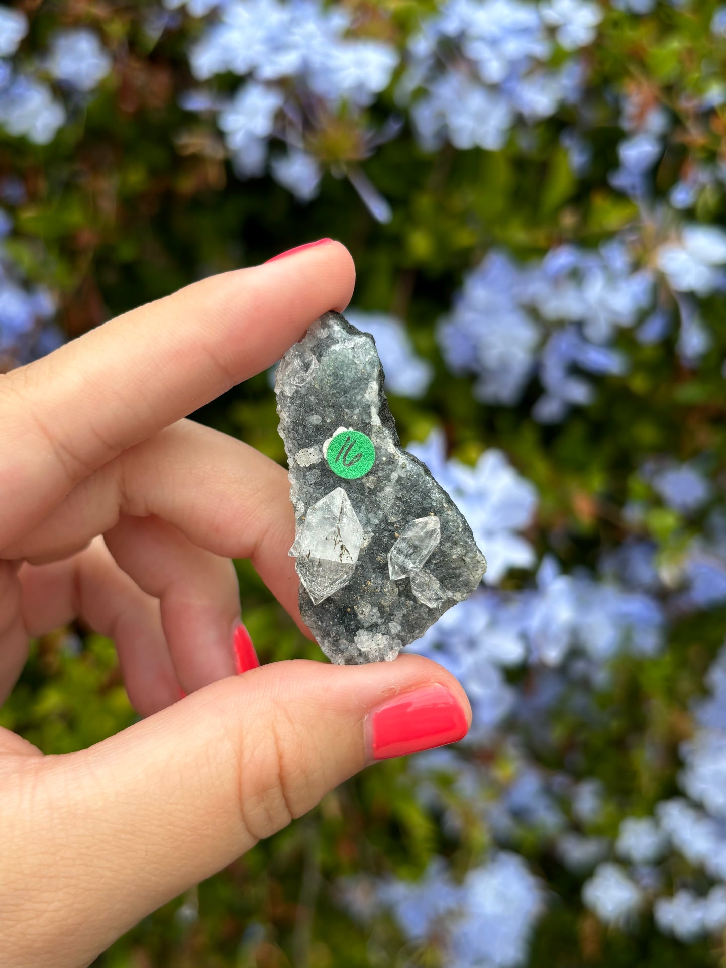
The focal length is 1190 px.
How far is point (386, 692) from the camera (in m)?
0.166
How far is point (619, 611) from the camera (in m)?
0.241
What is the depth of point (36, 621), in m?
0.220
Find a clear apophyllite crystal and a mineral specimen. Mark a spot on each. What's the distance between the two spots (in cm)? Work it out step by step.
Clear apophyllite crystal: at (328, 545), depth ≈ 16.2 cm
Mineral specimen: at (362, 504), depth ≈ 16.7 cm
Gap across the image ≈ 0.7 cm
Depth gap = 16.7 − 16.2 = 0.5 cm
Total distance = √(gap across the image² + depth gap²) = √(0.7² + 0.5²) = 0.9 cm
